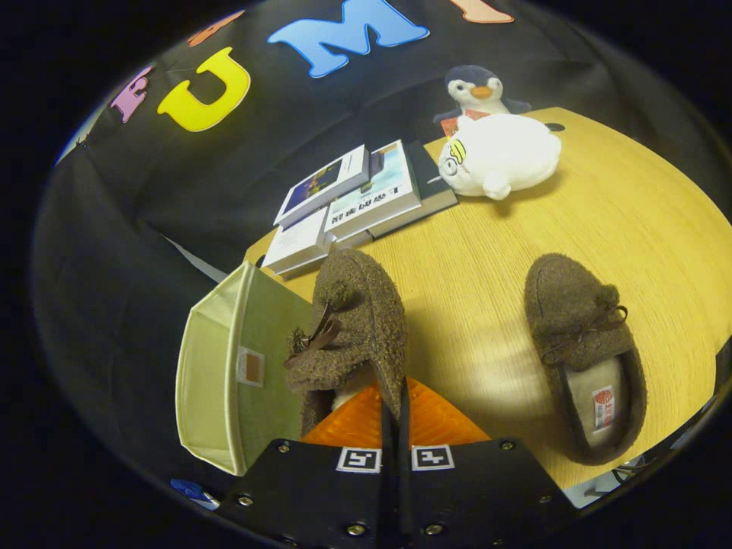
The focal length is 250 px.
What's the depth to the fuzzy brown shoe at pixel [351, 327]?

0.143 m

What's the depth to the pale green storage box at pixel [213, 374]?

0.310 m

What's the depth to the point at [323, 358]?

0.135 m

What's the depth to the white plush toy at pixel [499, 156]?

0.263 m

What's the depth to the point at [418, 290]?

0.328 m

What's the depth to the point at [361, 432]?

0.084 m

